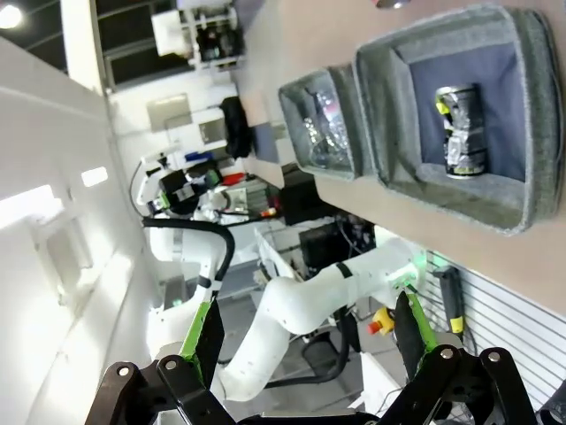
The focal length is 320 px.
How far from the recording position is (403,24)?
1.313ft

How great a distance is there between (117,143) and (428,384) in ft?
15.850

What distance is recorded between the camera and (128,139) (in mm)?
4162

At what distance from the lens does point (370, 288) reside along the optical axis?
804 mm

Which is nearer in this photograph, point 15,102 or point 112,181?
point 15,102

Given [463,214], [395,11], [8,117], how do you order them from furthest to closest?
1. [8,117]
2. [395,11]
3. [463,214]

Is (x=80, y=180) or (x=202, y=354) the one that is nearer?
(x=202, y=354)

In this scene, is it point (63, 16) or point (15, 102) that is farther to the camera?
point (63, 16)

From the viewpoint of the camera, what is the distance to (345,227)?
2.895 metres

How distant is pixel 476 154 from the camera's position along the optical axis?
1.094ft

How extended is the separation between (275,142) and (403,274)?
1.160 metres

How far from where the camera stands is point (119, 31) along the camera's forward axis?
3461mm

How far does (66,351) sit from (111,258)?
1.481m

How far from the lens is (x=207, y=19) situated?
323.0 cm

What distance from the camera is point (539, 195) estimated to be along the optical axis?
0.232 meters

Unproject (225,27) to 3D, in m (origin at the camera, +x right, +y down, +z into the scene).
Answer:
(-0.653, -2.275, 3.335)

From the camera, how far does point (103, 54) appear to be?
11.580ft

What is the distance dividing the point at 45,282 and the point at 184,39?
298.9cm

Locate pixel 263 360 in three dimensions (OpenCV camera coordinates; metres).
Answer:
(-0.046, 0.367, 0.799)

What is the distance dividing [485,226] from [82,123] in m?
4.233

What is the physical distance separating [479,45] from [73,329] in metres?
2.760

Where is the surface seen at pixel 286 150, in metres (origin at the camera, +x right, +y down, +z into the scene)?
(0.026, -0.392, 1.795)

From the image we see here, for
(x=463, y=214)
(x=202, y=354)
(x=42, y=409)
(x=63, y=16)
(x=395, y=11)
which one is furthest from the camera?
(x=63, y=16)
